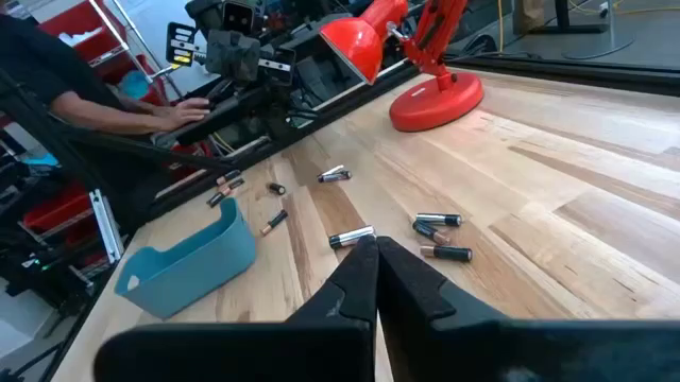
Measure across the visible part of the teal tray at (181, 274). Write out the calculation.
True size ≈ 14.2 cm
Edge pixels: (128, 298), (248, 228)
Size in the image = √((248 - 128)² + (298 - 228)²) = 139 px
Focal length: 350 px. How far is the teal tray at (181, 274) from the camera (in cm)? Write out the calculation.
Distance = focal length · true size / size in the image = 350 · 14.2 / 139 = 35.8 cm
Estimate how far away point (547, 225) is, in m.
0.274
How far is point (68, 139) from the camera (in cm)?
62.3
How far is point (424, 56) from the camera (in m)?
0.512
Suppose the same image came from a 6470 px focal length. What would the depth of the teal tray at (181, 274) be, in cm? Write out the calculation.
Distance = focal length · true size / size in the image = 6470 · 14.2 / 139 = 661.0 cm
